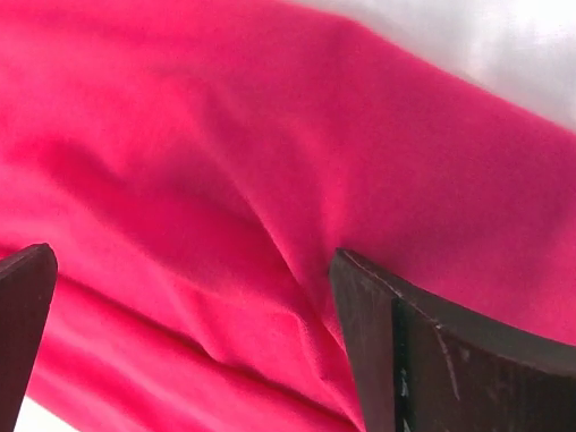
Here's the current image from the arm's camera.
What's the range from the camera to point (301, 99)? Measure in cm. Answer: approx. 13.0 cm
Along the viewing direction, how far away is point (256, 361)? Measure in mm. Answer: approx. 176 mm
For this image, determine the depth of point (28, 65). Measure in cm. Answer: approx. 14.8 cm
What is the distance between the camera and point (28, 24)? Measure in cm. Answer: approx. 14.2 cm
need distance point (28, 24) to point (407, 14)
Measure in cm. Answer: approx. 11.4 cm
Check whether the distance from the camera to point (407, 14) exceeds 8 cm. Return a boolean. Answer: true
